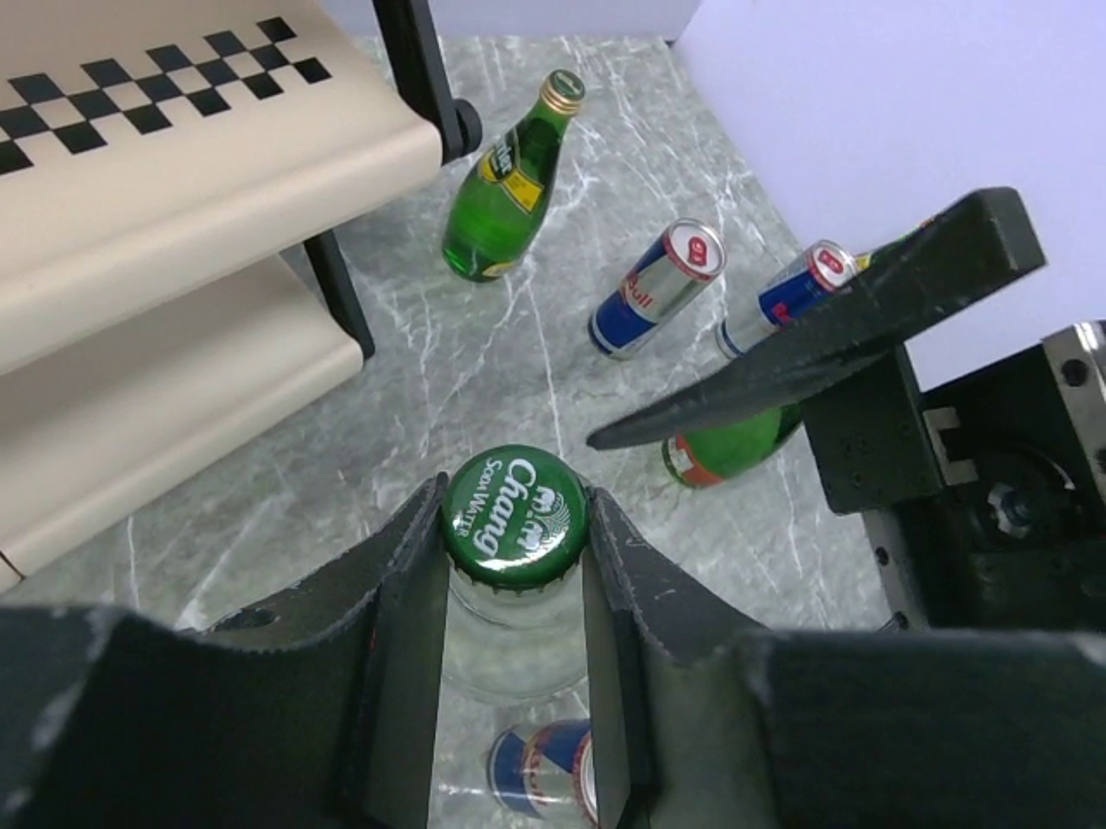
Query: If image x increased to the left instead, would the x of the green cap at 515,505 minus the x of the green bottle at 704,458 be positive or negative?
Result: Positive
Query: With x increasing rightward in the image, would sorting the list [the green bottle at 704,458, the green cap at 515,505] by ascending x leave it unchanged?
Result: No
